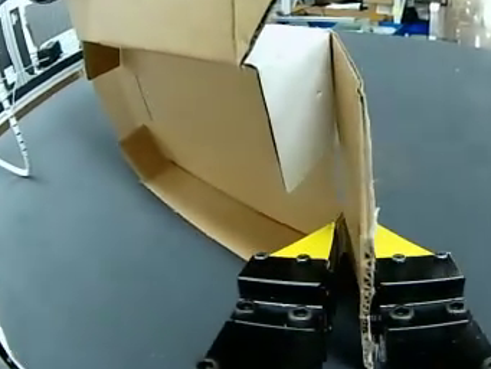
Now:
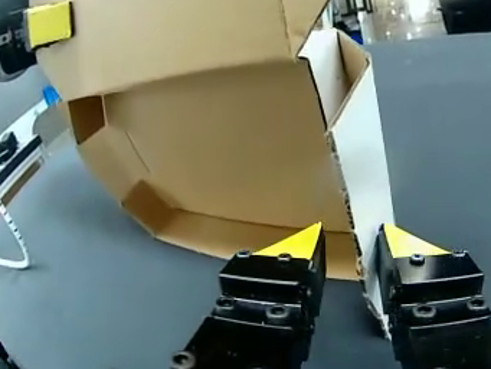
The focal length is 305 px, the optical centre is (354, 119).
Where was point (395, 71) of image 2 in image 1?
[446, 76]
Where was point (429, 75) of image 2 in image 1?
[472, 91]
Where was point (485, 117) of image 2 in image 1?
out of view
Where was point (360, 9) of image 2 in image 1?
[434, 0]
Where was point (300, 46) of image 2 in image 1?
[245, 53]
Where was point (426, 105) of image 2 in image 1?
[456, 125]
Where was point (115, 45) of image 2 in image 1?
[114, 2]
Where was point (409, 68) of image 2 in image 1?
[455, 77]
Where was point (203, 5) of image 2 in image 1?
out of view
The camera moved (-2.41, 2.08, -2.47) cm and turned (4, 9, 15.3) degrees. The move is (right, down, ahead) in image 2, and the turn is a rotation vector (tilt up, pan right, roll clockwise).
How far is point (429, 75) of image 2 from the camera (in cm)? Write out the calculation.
Same point in image 1: (472, 91)
Lens distortion: too large to triangulate
Depth: about 40.6 cm
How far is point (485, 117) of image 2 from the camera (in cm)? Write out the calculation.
Same point in image 1: out of view, so can't triangulate
Depth: about 29.0 cm
